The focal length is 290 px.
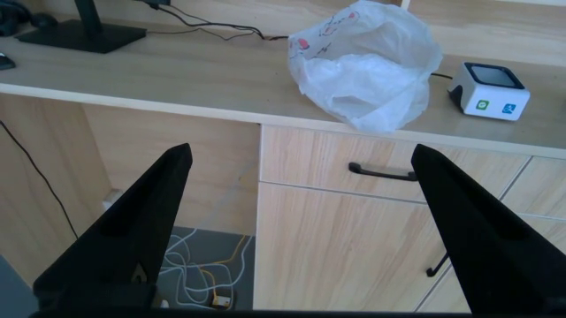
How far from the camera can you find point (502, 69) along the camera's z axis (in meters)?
0.565

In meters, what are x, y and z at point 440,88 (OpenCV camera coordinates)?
(0.337, -0.163, 0.630)

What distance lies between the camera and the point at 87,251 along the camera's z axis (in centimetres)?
7.2

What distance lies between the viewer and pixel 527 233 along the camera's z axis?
8.3 cm

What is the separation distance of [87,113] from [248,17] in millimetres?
714

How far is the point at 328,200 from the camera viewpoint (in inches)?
23.01

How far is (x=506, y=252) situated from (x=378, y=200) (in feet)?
1.689

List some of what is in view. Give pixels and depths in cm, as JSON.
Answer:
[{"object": "bag", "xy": [367, 61], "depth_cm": 42.0}]

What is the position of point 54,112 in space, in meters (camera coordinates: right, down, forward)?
(-0.757, -0.171, 0.956)

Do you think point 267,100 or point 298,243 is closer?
point 267,100

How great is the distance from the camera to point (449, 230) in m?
0.104

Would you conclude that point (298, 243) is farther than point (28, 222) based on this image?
No

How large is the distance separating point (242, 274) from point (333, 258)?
2.226 ft

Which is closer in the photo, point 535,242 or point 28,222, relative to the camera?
point 535,242

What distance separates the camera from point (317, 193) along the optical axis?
57.6 cm

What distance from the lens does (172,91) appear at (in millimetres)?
522

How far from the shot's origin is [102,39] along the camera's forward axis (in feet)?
2.296

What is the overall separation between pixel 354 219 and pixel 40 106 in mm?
999
